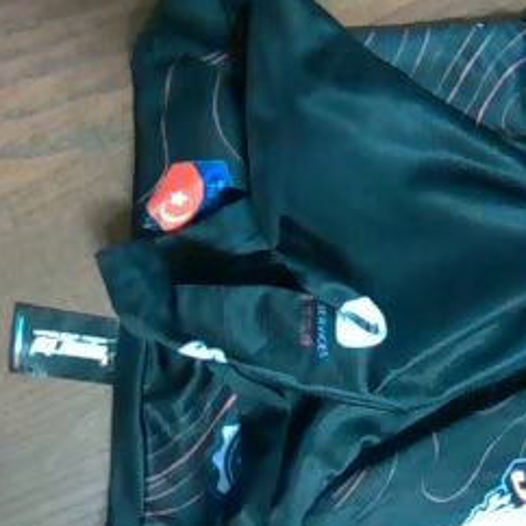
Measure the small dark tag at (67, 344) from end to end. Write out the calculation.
Actual size ≈ 4.7 cm
Opposite edges: (11, 338), (117, 350)
Size in pixels = √((117 - 11)² + (350 - 338)²) = 107 px
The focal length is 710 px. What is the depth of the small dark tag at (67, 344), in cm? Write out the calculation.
Depth = focal length · actual size / size in pixels = 710 · 4.7 / 107 = 31.2 cm
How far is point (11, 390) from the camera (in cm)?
31.4
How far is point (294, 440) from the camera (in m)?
0.31
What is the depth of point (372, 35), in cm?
30.9
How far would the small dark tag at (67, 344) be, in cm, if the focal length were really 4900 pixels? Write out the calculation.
Depth = focal length · actual size / size in pixels = 4900 · 4.7 / 107 = 215.2 cm
